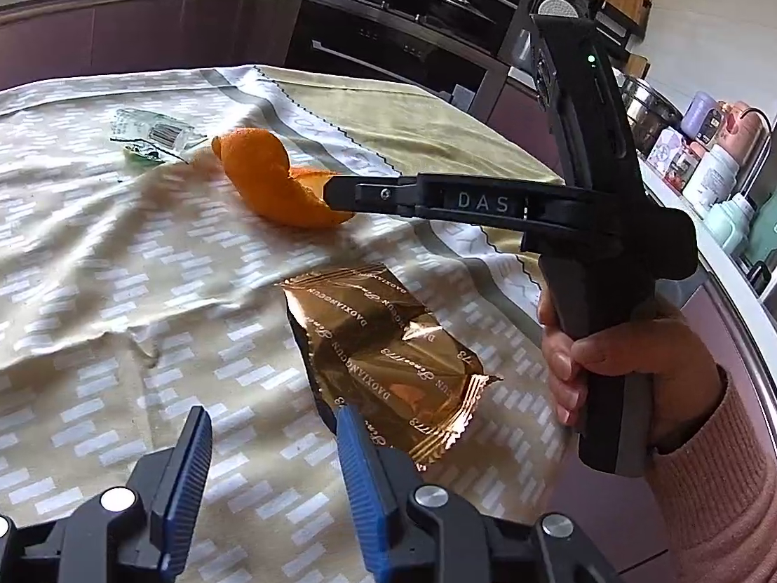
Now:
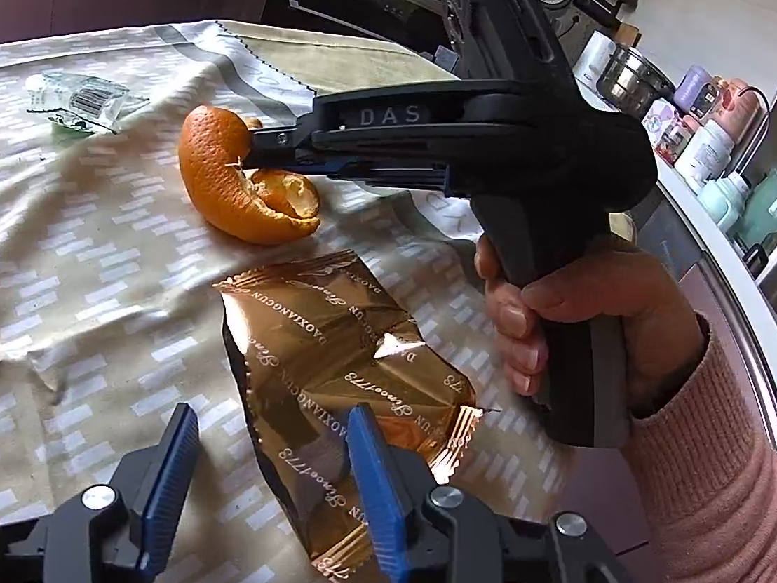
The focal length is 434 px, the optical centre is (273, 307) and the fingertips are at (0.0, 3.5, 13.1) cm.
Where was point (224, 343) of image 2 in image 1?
[288, 323]
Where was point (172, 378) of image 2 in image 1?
[245, 353]
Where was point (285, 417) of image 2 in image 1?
[338, 375]
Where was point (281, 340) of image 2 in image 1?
[333, 320]
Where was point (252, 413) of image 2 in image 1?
[314, 370]
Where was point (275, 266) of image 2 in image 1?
[323, 274]
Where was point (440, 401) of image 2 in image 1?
[455, 370]
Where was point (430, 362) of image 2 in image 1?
[447, 342]
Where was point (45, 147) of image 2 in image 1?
[121, 171]
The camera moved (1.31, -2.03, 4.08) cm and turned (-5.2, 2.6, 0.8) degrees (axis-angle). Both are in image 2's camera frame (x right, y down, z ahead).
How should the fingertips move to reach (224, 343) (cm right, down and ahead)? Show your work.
Match in image 1: (288, 323)
Lens distortion: small
Without the rotation = (288, 323) rotated by (5.2, -2.6, -0.8) degrees = (268, 284)
Disparity in y = 284 − 343 = -59 px
Pixels from centre = 284 − 307 = -23 px
Depth = (focal length × move down − pixels from centre × move ahead) ÷ disparity = (434 × (-2.03) − (-23) × 4.08) ÷ (-59) = (-881.02 − (-93.84)) ÷ (-59) = -787.18 ÷ (-59) = 13.3 cm
Right of the camera = (x − centre x) × depth ÷ focal length = (224 − 273) × 13.3 ÷ 434 = -1.5 cm
Down from the camera = (y − centre y) × depth ÷ focal length = (343 − 307) × 13.3 ÷ 434 = 1.1 cm
From the fingertips = (right, down, depth) − fingertips = (-1.5, 1.1, 13.3) − (0.0, 3.5, 13.1) = (-1.5, -2.4, 0.2) cm
Would the fingertips close on that exact spot? no
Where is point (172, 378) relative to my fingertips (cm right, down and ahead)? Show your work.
Match in image 1: (245, 353)
Lens distortion: small
Without the rotation = (245, 353) rotated by (5.2, -2.6, -0.8) degrees = (226, 314)
Disparity in y = 314 − 378 = -64 px
Pixels from centre = 314 − 307 = 7 px
Depth = (focal length × move down − pixels from centre × move ahead) ÷ disparity = (434 × (-2.03) − 7 × 4.08) ÷ (-64) = (-881.02 − 28.56) ÷ (-64) = -909.58 ÷ (-64) = 14.2 cm
Right of the camera = (x − centre x) × depth ÷ focal length = (172 − 273) × 14.2 ÷ 434 = -3.3 cm
Down from the camera = (y − centre y) × depth ÷ focal length = (378 − 307) × 14.2 ÷ 434 = 2.3 cm
From the fingertips = (right, down, depth) − fingertips = (-3.3, 2.3, 14.2) − (0.0, 3.5, 13.1) = (-3.3, -1.2, 1.1) cm
Would the fingertips close on that exact spot? maybe
